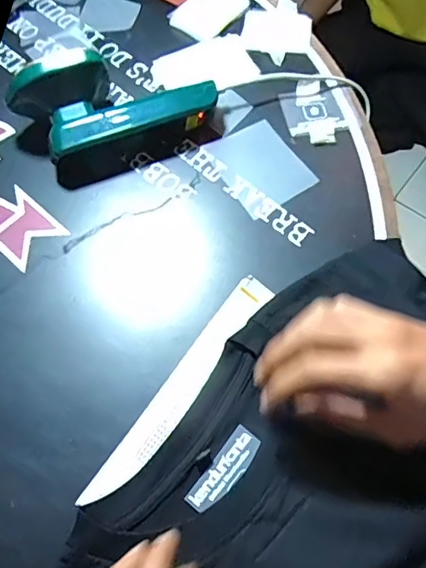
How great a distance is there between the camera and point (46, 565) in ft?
1.124

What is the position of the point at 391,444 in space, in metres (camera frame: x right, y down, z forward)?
(0.114, 0.103, 0.320)

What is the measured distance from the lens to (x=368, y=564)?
0.325m

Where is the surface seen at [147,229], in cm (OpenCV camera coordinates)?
(-5.8, -4.9, 45.3)

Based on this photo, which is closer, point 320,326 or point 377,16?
point 320,326

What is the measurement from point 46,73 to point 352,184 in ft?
0.977

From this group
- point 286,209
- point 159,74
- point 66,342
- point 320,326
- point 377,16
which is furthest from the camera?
point 377,16

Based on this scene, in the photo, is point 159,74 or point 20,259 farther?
point 159,74

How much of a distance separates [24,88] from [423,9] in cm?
91.2

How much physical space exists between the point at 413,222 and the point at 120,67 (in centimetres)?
76.5

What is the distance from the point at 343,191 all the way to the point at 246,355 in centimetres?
19.4

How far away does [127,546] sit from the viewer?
33.7cm

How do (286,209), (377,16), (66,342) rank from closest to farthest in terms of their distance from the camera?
(66,342), (286,209), (377,16)

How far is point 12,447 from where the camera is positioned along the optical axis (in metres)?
0.378

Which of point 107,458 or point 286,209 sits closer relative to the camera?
point 107,458

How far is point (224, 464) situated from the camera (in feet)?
1.181

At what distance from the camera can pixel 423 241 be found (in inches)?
41.75

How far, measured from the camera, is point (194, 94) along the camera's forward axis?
0.474m

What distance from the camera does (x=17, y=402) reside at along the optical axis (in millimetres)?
392

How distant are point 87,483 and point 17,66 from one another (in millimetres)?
439

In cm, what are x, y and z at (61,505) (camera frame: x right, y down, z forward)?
(-10.7, 15.7, 35.8)

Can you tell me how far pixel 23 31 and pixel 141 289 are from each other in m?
0.354

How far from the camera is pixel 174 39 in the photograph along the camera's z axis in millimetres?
564
